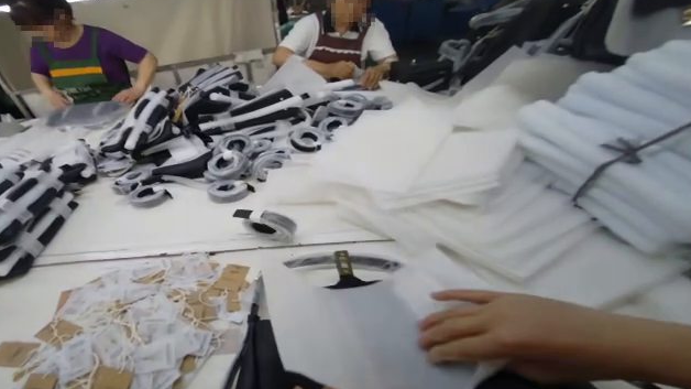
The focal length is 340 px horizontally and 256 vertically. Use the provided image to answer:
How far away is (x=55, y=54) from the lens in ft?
4.002

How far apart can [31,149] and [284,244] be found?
3.631 ft

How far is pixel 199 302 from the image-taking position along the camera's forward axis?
0.449m

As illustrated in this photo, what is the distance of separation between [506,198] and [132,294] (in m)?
0.614

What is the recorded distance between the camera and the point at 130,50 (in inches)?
53.83

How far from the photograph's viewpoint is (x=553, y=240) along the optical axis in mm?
569

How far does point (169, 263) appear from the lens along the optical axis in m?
0.526

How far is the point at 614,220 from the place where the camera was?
56.5cm

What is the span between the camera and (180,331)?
39.1 cm

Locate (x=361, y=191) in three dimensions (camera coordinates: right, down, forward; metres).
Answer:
(0.020, -0.006, 0.618)

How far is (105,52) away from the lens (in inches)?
51.43

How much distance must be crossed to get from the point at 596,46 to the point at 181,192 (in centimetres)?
93.0

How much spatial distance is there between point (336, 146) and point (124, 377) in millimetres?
611

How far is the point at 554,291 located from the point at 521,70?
27.05 inches

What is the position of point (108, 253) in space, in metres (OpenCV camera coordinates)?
(-0.443, 0.147, 0.545)

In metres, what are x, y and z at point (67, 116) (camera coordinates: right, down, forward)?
(-1.235, -0.475, 1.283)

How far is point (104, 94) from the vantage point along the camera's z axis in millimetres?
1364
